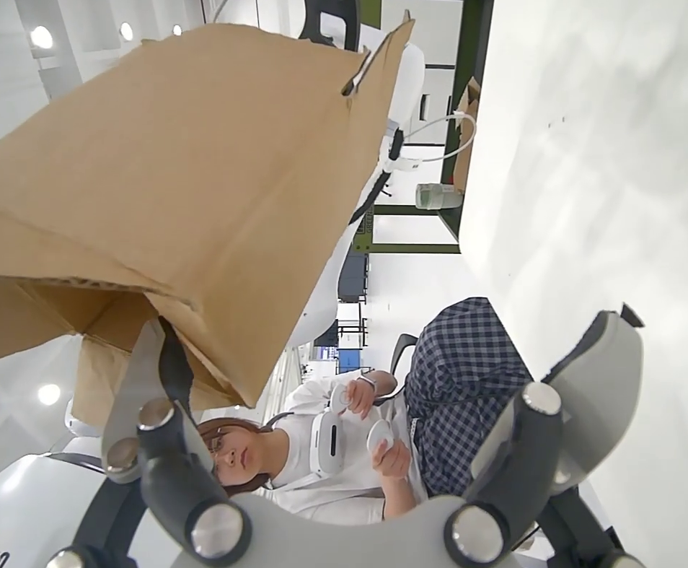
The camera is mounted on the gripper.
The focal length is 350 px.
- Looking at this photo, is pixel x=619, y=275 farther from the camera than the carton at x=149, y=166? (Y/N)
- Y
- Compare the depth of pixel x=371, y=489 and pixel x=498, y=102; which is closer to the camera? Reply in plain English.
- Pixel x=498, y=102 is closest.
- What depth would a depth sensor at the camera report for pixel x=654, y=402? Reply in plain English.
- Around 206 mm.
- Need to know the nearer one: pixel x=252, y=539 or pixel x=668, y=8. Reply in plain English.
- Looks like pixel x=252, y=539.
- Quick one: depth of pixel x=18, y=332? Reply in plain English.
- It's about 121 mm away.
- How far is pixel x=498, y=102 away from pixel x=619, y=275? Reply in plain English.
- 292 mm
